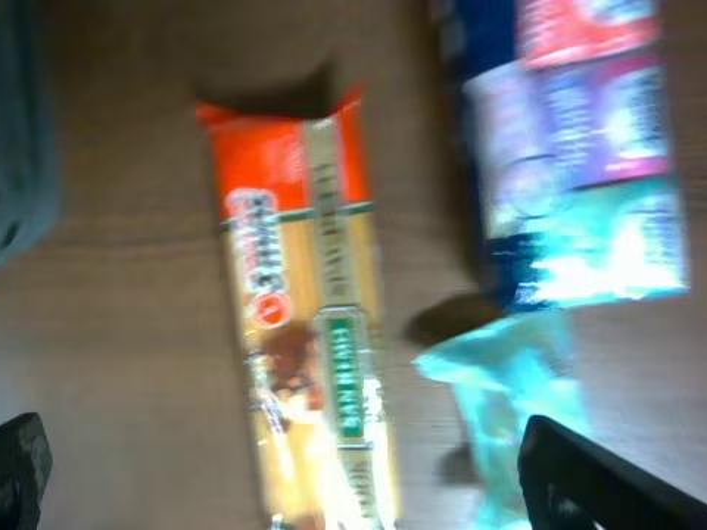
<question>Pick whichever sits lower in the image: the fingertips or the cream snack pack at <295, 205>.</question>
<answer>the fingertips</answer>
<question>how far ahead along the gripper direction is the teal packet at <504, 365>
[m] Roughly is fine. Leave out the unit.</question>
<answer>0.13</answer>
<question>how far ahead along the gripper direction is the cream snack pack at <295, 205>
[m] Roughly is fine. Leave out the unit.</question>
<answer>0.17</answer>
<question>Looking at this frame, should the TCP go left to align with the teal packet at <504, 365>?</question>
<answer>no</answer>
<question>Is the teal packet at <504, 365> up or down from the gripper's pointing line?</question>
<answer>down</answer>
